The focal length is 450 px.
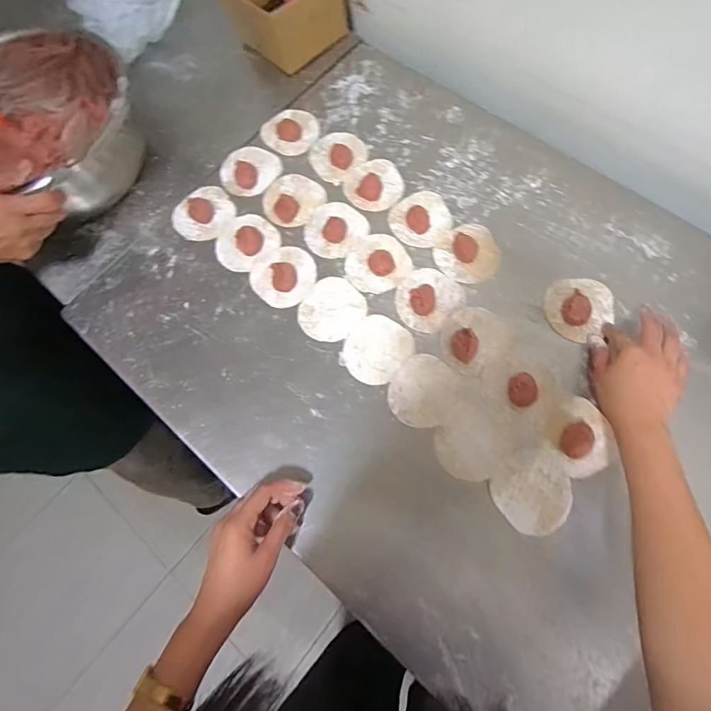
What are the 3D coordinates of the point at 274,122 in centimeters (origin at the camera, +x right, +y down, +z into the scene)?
(-11.9, -35.0, 65.4)

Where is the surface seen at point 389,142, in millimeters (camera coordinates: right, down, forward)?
(50, -314, 630)

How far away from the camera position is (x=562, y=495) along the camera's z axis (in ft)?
1.58

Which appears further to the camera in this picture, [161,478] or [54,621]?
[54,621]

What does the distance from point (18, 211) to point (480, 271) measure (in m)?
0.53

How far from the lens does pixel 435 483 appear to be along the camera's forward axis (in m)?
0.51

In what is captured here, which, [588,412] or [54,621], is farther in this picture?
[54,621]

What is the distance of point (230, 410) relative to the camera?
1.855 feet

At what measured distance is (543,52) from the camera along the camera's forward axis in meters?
0.71

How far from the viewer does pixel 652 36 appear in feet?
2.02

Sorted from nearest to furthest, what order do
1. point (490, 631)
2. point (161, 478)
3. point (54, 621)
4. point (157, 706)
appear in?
point (157, 706), point (490, 631), point (161, 478), point (54, 621)

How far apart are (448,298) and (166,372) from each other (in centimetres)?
35.9

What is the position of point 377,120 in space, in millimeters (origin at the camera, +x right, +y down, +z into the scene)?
(34, -355, 643)

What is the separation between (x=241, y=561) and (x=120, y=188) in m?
0.53

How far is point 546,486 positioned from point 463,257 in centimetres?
28.3

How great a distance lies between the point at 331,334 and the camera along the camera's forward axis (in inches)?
22.45

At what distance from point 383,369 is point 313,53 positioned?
1.726 feet

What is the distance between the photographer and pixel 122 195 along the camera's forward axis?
668mm

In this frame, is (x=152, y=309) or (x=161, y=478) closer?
(x=152, y=309)

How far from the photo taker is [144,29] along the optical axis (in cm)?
70.7

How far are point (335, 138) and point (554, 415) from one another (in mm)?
484

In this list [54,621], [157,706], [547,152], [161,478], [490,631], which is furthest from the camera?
[54,621]

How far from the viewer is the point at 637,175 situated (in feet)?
2.31
